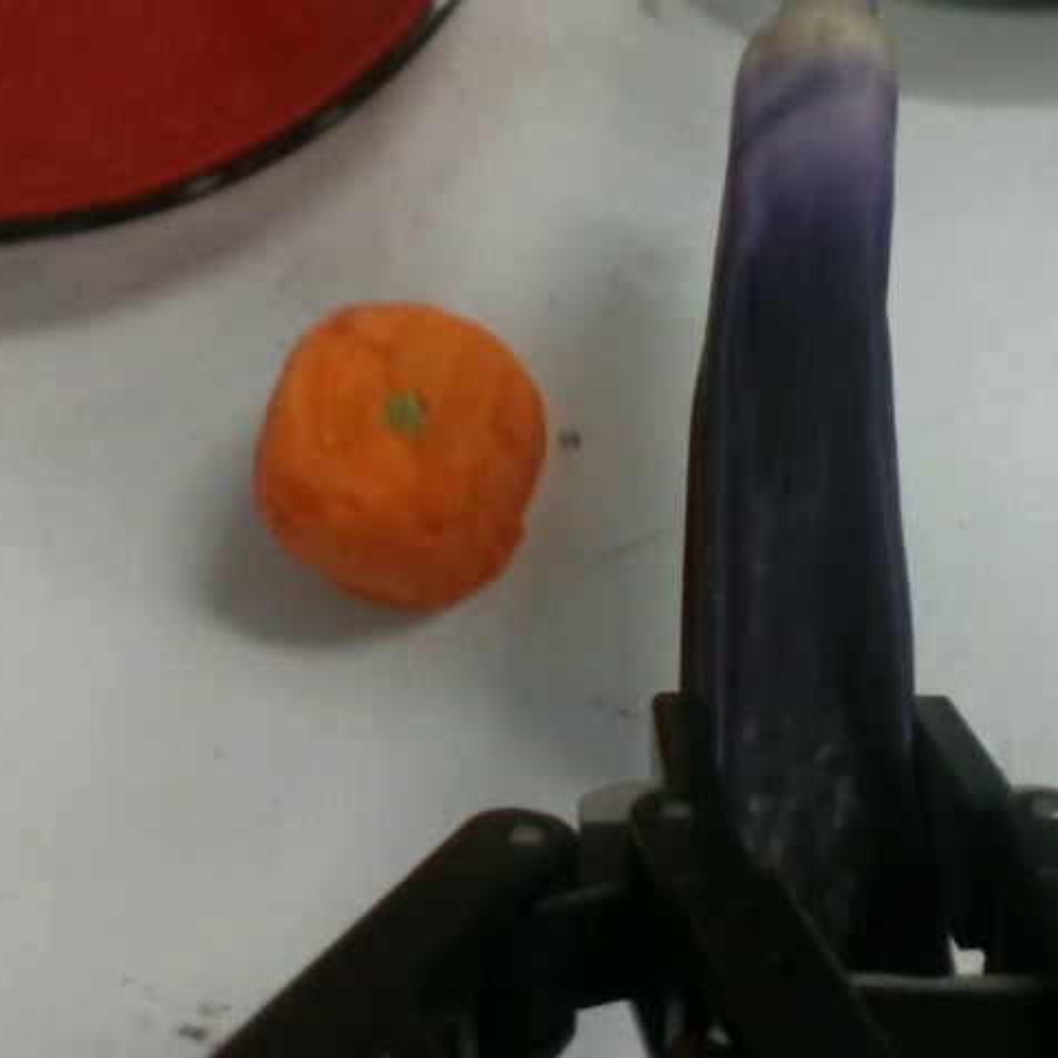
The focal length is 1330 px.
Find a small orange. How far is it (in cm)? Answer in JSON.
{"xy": [402, 457], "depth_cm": 25.2}
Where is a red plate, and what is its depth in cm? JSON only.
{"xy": [102, 100], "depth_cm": 31.5}
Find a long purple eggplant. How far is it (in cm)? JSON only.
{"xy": [805, 488], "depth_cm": 18.4}
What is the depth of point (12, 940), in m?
0.276
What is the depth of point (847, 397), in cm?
18.9
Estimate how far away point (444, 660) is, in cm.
29.0
